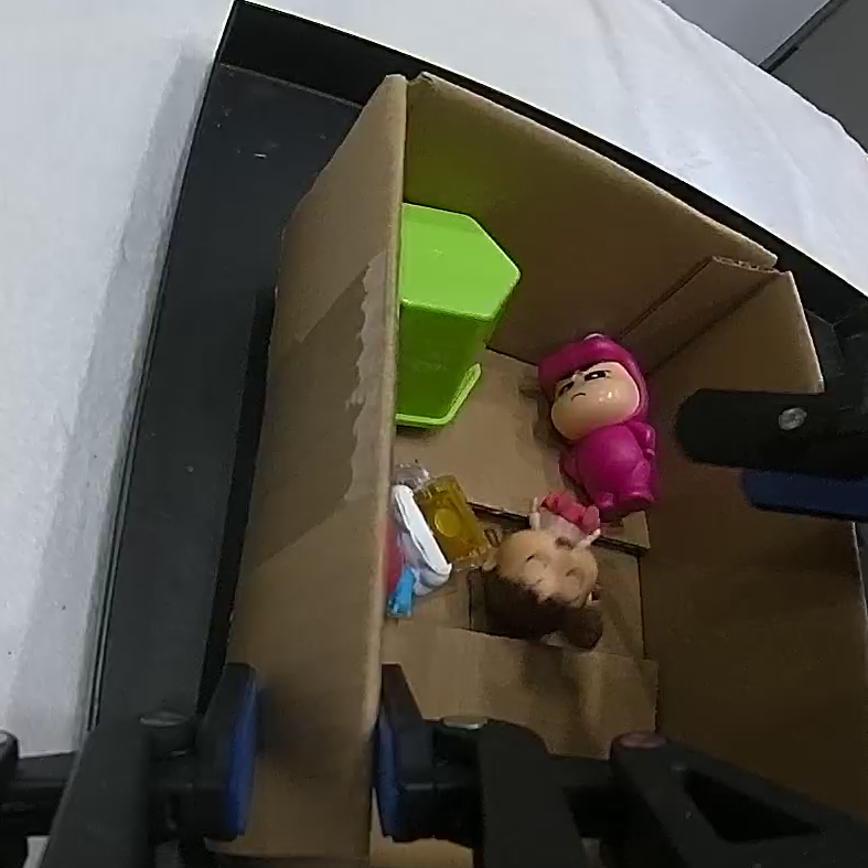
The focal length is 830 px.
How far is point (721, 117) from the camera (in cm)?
48.1
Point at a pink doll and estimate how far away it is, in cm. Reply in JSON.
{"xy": [597, 387], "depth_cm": 25.6}
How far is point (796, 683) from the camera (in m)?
0.200
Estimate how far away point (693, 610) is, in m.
0.244
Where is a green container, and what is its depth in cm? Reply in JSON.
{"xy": [456, 278], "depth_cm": 21.7}
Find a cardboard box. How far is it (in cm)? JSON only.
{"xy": [738, 627], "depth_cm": 22.5}
